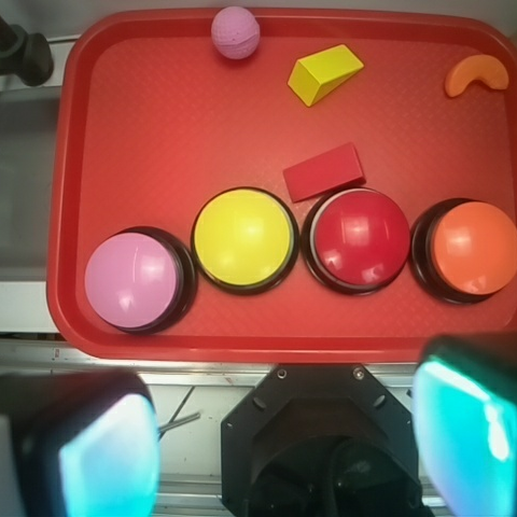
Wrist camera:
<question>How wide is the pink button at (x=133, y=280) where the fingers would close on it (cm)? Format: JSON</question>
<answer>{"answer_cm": 7}</answer>
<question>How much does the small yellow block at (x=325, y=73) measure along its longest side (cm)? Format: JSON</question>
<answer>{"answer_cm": 6}</answer>
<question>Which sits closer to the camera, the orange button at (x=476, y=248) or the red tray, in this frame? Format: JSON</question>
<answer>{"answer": "orange button"}</answer>
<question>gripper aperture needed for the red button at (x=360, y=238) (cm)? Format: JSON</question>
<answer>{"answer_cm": 8}</answer>
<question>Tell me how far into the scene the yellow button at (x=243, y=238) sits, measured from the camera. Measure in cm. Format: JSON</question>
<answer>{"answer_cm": 26}</answer>
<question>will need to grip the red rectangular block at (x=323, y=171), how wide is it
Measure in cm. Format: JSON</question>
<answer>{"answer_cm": 3}</answer>
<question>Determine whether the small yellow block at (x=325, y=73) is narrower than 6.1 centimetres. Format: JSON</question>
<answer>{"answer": true}</answer>
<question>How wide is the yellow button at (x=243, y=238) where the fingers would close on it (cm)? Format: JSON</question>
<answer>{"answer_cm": 8}</answer>
